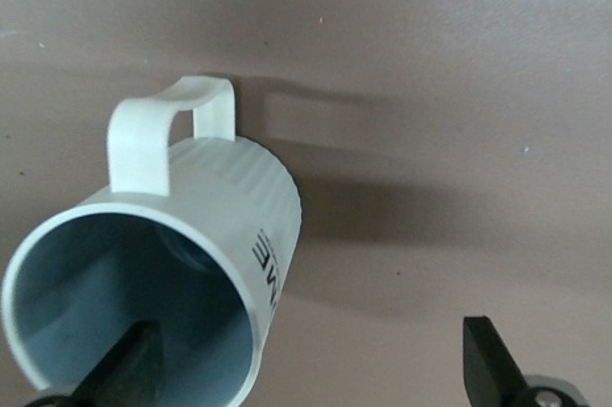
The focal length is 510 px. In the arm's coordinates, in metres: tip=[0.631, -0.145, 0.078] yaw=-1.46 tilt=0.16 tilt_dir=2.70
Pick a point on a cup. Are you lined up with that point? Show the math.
Cup: pixel (196, 270)
Where the gripper would land: (339, 217)
Gap right in the image ≈ -0.067 m
Gap up in the image ≈ -0.021 m
Image right, in the arm's axes = (cos(yaw), sin(yaw)) = (cos(-1.46), sin(-1.46)) = (0.111, -0.994)
Image up, in the arm's axes = (-sin(yaw), cos(yaw)) = (0.994, 0.111)
Move = gap right × image right + gap up × image up = -0.067 × (0.111, -0.994) + (-0.021) × (0.994, 0.111) = (-0.028, 0.064) m
New position = tip + move = (0.631, -0.145) + (-0.028, 0.064) = (0.603, -0.081) m
Distance to move = √((-0.028)² + 0.064²) = 0.070 m
Lined up (within 0.02 m)? 0.070 ≥ 0.02, so no
